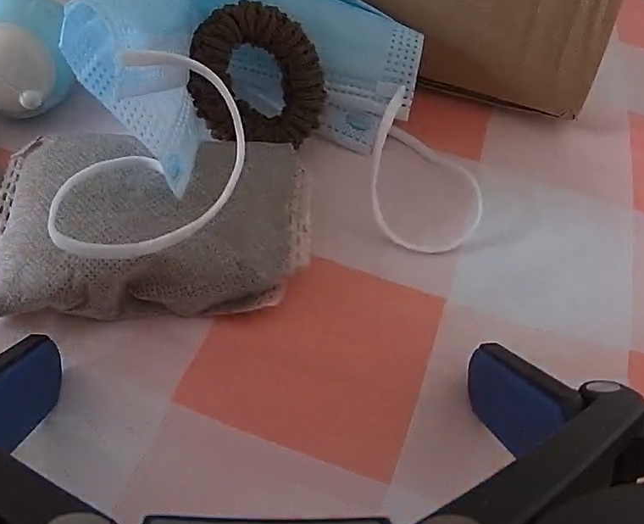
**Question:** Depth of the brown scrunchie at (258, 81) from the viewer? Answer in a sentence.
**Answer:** It's 18.7 cm away.

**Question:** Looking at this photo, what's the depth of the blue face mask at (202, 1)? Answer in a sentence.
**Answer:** Its depth is about 17.3 cm.

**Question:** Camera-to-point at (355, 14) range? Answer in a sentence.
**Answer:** The depth is 18.2 cm.

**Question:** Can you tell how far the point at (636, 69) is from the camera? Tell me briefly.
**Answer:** 24.7 cm or so.

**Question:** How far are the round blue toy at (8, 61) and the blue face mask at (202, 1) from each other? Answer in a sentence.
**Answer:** It comes to 6.4 cm.

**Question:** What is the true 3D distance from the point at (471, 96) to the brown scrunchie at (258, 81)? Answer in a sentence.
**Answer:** They're about 8.3 cm apart.

